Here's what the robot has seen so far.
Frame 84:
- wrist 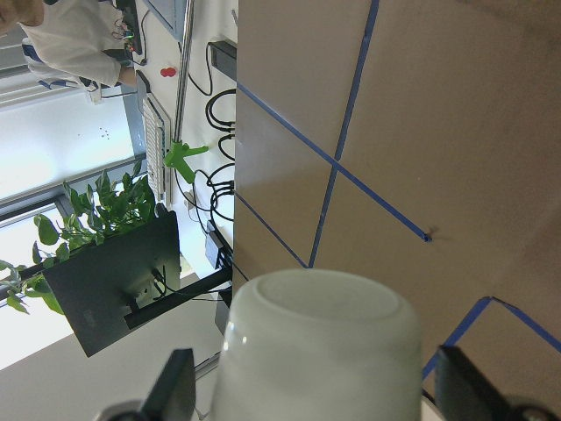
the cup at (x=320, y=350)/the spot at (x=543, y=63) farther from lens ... The spot at (x=543, y=63)
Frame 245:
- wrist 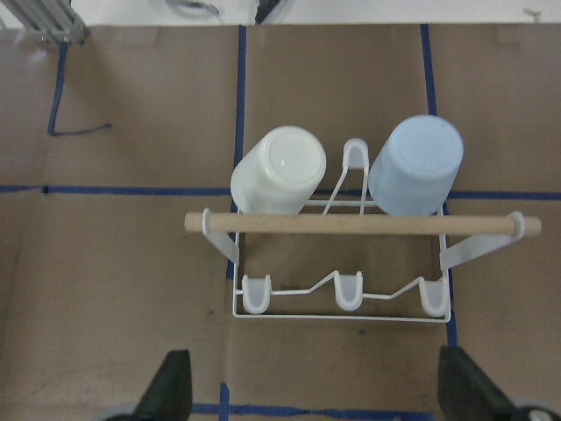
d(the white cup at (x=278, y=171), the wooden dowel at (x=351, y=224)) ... 71 mm
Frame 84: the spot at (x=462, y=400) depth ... 124 mm
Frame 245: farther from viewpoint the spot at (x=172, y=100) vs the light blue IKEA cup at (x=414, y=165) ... The spot at (x=172, y=100)
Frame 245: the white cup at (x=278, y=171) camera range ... 312 mm
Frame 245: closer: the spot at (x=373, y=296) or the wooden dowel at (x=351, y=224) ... The wooden dowel at (x=351, y=224)
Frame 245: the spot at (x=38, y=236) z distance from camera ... 479 mm
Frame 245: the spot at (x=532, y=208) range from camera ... 459 mm
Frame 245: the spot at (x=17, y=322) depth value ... 454 mm
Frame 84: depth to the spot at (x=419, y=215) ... 462 mm
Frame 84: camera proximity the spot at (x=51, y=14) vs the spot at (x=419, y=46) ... The spot at (x=419, y=46)
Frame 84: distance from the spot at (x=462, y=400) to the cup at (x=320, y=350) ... 46 mm
